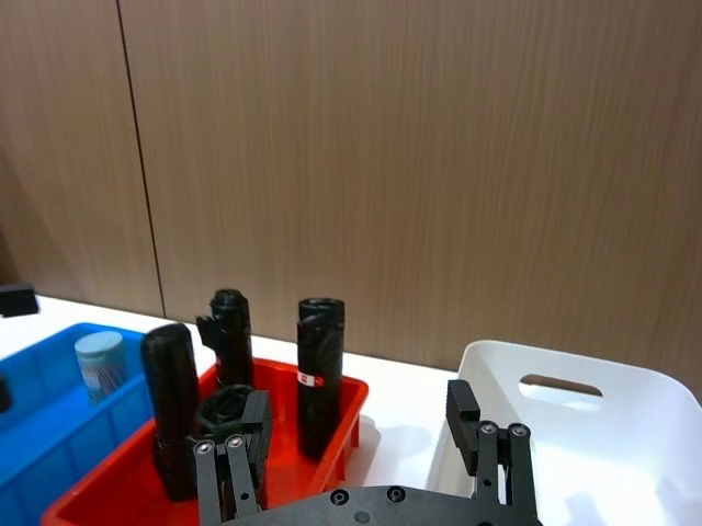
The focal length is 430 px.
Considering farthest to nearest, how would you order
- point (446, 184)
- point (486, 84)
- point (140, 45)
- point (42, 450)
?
point (140, 45) → point (446, 184) → point (486, 84) → point (42, 450)

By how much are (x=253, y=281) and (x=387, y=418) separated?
0.941ft

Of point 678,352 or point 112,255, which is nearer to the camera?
point 678,352

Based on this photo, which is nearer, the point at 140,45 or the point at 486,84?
the point at 486,84

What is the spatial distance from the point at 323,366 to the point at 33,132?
24.93 inches

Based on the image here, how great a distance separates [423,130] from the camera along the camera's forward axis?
20.15 inches

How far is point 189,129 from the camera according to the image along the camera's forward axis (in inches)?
23.94

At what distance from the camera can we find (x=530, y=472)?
0.403 ft

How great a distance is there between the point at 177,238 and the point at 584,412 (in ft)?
1.945

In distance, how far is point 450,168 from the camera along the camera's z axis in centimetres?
51.7

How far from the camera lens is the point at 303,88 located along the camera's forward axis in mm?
540

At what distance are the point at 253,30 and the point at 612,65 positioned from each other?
40.9cm

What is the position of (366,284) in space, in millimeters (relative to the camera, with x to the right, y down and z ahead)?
(25, 29, 602)

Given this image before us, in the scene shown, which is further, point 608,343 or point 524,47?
point 608,343

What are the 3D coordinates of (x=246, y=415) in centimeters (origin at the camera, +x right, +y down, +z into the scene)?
(-3.4, 5.1, 14.5)

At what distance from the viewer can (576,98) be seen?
452 millimetres

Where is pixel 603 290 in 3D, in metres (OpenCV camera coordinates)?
(0.301, 0.032, 0.507)

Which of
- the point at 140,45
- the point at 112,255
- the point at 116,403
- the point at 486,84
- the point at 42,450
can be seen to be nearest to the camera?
the point at 42,450

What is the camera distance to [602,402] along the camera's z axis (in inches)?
16.69

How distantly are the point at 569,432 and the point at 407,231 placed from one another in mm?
289

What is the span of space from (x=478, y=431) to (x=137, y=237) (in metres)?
0.685

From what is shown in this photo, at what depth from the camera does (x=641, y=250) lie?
0.480 metres

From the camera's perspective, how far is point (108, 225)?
0.707 metres
